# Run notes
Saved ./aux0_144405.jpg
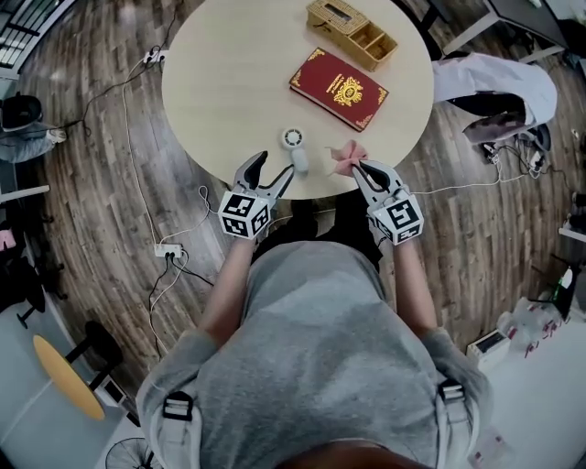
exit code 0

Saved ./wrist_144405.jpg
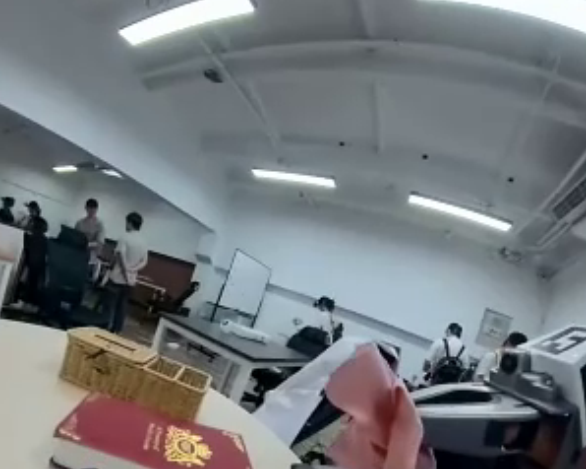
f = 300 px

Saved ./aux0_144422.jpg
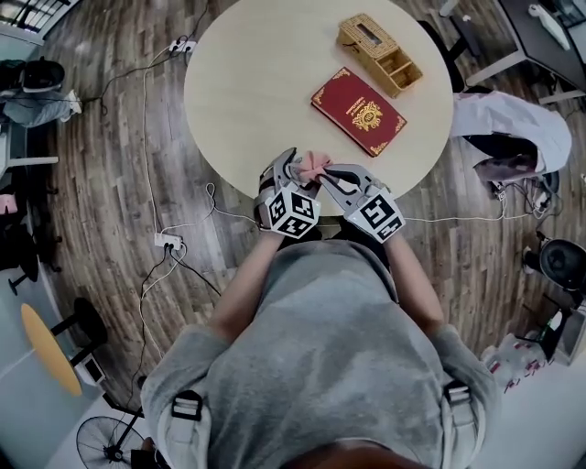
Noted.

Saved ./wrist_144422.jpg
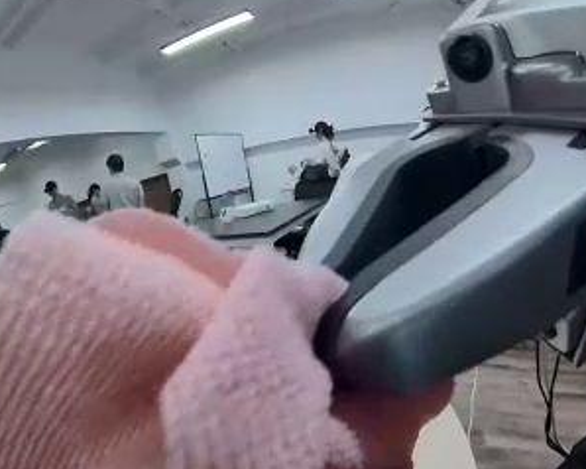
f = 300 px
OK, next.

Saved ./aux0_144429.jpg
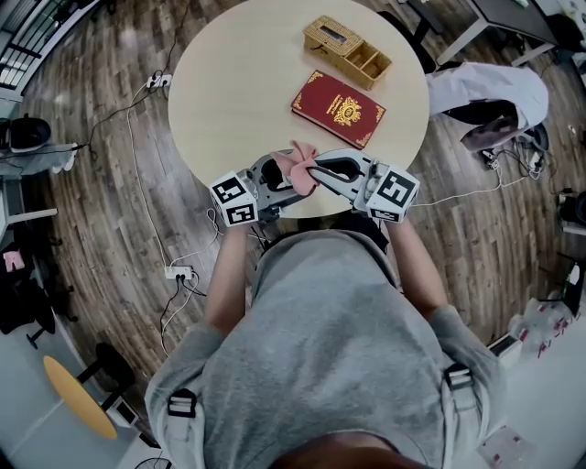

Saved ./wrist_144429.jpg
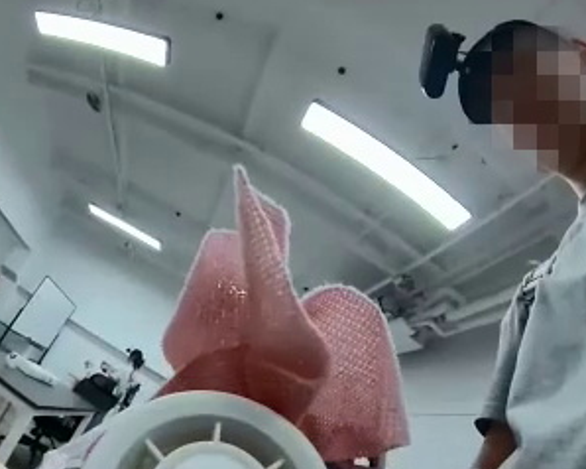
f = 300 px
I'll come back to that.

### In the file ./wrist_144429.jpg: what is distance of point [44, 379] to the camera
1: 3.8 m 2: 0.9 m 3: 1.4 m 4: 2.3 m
3

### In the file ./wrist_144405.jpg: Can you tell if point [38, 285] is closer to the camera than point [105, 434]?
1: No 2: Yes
1

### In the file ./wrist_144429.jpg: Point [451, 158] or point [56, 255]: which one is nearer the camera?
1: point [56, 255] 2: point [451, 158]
2

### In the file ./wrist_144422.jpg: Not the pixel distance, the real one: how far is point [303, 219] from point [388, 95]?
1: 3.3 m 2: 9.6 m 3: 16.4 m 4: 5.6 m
1

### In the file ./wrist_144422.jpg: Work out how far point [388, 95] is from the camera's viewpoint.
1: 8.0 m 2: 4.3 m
2

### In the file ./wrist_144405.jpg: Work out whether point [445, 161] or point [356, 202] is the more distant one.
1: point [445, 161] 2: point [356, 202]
2

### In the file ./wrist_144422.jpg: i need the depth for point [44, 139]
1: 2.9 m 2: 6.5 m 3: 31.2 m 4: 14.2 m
1

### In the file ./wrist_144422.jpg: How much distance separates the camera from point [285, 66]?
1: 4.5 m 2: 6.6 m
1

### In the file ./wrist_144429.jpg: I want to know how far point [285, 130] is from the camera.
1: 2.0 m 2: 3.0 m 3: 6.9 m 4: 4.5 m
2

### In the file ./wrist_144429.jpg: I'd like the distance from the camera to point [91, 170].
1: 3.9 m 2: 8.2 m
1

